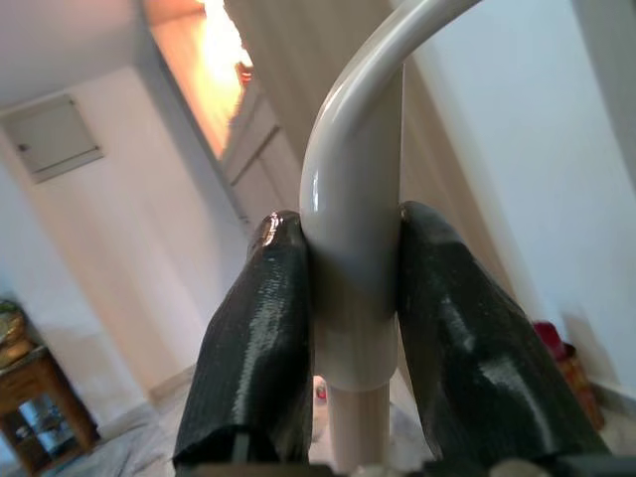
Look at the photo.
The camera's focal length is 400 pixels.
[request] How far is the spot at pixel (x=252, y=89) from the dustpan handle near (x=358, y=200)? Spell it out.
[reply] one hundred seven centimetres
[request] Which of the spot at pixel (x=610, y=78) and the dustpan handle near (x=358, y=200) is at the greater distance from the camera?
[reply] the spot at pixel (x=610, y=78)
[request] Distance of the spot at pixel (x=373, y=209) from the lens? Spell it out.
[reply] eight centimetres
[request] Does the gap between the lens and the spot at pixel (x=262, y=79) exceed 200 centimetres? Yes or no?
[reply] no
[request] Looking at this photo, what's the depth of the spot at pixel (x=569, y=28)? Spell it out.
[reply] seventy-five centimetres
